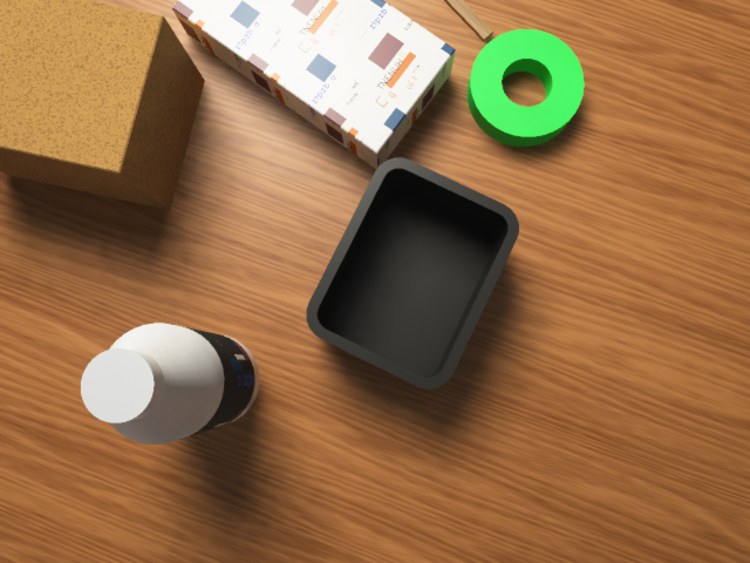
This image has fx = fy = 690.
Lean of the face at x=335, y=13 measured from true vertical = 90°
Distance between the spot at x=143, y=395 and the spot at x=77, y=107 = 0.18 metres
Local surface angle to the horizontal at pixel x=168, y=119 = 90°
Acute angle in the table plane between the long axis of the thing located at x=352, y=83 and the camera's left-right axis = 36°
